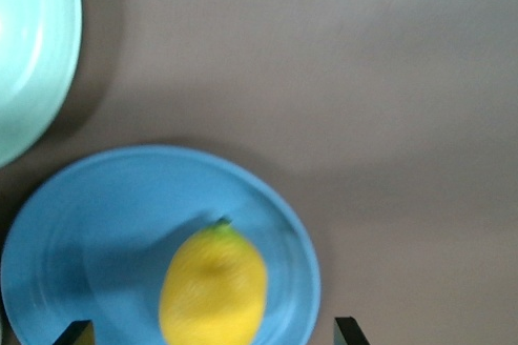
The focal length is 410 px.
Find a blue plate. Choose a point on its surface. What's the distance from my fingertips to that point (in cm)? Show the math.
Where the fingertips would meet: at (215, 324), depth ≈ 16.4 cm
Blue plate: at (91, 248), depth ≈ 26.5 cm
Forward = object depth − fingertip depth = 26.5 − 16.4 = 10.1 cm
Right of the fingertips ≈ -8.7 cm
Down from the fingertips ≈ -1.2 cm
Total distance = √(forward² + right² + down²) = √(10.1² + (-8.7)² + (-1.2)²) = 13.4 cm
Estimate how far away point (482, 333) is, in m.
0.297
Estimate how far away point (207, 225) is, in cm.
25.9
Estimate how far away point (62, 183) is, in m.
0.236
